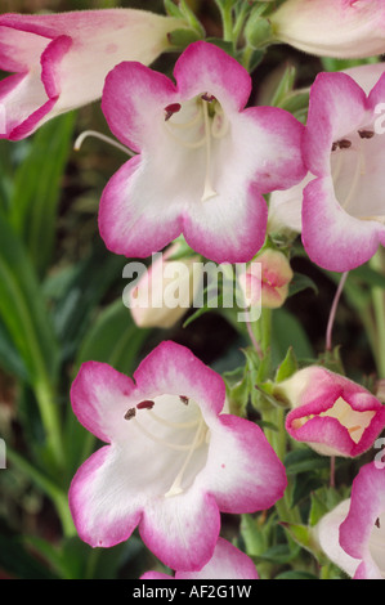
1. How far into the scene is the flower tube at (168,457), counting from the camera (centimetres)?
23.6 centimetres
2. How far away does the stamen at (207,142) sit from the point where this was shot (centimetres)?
23.0 centimetres
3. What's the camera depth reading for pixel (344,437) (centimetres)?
20.9 centimetres
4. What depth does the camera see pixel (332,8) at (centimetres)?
21.8 centimetres
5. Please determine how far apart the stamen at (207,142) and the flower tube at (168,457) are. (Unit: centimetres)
6.0 centimetres
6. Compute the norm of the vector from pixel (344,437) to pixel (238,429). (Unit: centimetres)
1.8 centimetres
